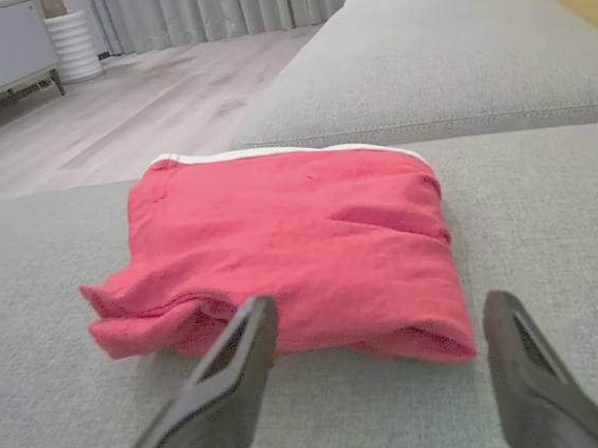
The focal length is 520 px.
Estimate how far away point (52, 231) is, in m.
0.372
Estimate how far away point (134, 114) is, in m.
2.186
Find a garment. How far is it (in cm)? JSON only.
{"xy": [300, 225], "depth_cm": 20.9}
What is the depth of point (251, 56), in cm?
287.6
